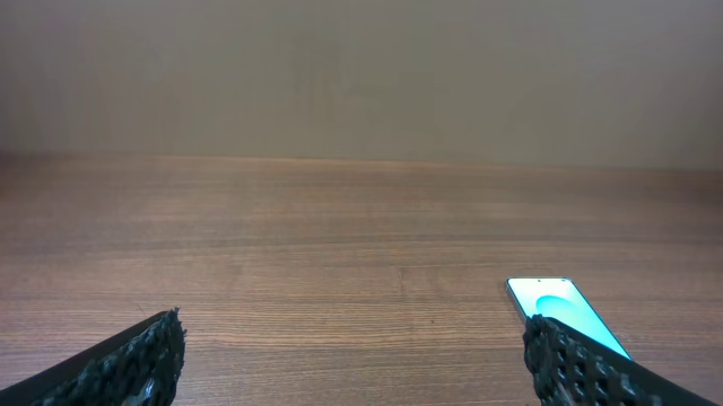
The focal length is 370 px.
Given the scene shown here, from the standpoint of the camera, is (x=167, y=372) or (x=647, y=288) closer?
(x=167, y=372)

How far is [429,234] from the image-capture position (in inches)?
17.72

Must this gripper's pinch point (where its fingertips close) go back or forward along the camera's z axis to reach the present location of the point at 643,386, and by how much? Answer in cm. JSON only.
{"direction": "back", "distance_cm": 3.4}

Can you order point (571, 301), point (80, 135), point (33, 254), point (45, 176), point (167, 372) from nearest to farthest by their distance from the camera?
point (167, 372)
point (571, 301)
point (33, 254)
point (45, 176)
point (80, 135)

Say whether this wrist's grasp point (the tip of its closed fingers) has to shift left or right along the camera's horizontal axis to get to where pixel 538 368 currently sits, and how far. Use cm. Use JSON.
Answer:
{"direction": "right", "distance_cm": 4.7}

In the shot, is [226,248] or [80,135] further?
[80,135]

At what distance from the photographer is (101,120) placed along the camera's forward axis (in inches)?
22.61

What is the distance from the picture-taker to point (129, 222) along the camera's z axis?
433mm

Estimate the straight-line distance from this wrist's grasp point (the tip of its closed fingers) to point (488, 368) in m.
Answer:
0.24

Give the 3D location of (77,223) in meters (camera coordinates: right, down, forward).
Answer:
(-0.334, 0.023, 0.425)

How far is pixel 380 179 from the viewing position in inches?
22.50

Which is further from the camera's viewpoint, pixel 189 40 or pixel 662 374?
pixel 189 40

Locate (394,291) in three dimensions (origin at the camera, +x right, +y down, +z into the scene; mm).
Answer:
(32, 86, 359)

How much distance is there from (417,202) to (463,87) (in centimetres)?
21.4

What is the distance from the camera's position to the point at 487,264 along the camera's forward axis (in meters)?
0.40

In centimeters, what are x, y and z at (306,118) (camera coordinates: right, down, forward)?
(-9.0, -13.8, 59.5)

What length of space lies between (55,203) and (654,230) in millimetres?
785

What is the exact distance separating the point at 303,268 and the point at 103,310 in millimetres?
179

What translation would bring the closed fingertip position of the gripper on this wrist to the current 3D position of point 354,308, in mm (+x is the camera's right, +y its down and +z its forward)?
(-6, 62, 242)

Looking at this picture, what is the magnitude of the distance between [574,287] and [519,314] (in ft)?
0.23

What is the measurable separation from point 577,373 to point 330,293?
0.946 ft

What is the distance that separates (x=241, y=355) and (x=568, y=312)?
0.29m

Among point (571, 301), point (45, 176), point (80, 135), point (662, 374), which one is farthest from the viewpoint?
point (80, 135)

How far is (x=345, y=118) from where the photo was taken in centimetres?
59.8

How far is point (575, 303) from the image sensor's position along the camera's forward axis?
34.4 cm

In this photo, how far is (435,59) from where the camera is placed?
1.837ft

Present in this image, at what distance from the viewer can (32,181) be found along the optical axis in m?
0.51
